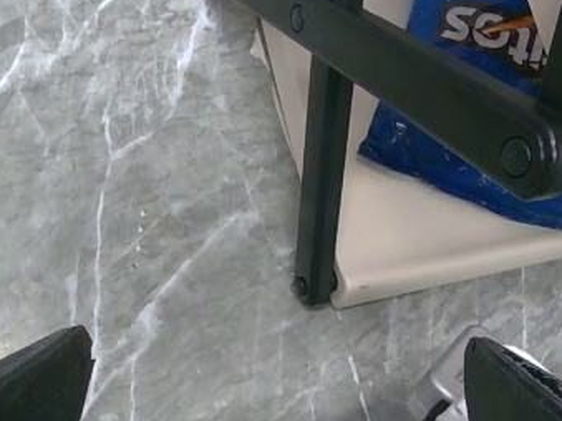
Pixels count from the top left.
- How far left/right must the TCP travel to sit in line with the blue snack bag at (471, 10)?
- 11 cm to the right
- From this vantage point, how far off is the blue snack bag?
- 41 cm
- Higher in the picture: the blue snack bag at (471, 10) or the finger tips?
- the blue snack bag at (471, 10)
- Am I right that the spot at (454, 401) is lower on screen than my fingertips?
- yes
